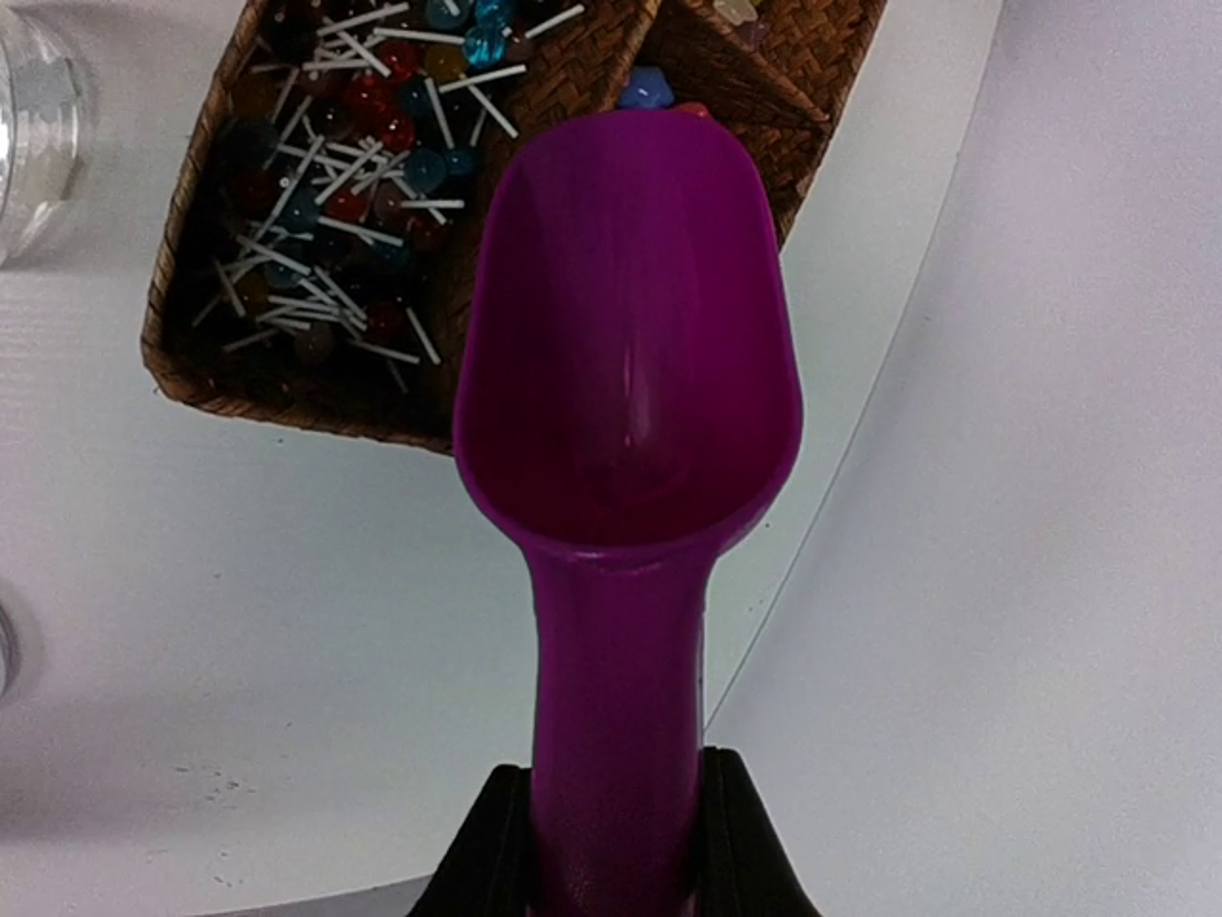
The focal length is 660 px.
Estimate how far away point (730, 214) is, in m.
0.120
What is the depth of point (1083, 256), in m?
0.352
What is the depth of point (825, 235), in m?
0.357
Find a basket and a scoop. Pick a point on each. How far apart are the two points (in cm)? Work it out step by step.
Basket: pixel (579, 67), depth ≈ 17.2 cm
Scoop: pixel (631, 409), depth ≈ 11.4 cm
Offset in the image plane ≈ 10.8 cm
Depth offset = 17.2 − 11.4 = 5.8 cm
Straight-line distance = √(offset in the image plane² + depth offset²) = √(10.8² + 5.8²) = 12.3 cm
